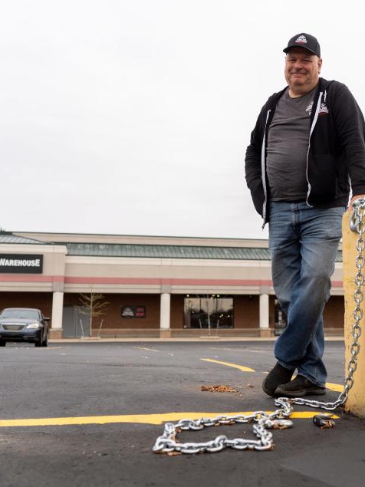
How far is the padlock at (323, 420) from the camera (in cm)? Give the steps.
Edge pixels: (312, 421), (334, 420)
Actual span ≈ 10.3 cm
Span in the image = √((334 − 312)² + (421 − 420)²) = 22 px
Focal length ≈ 520 px
Depth = focal length × actual span / span in the image = 520 × 10.3 / 22 = 243.5 cm
